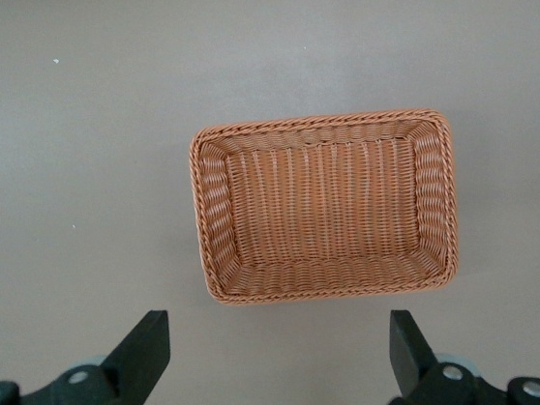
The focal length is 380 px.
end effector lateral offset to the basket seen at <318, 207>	right: 0.032 metres
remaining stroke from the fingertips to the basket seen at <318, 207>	0.392 metres
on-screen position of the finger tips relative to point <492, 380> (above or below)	above
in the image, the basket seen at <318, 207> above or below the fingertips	above
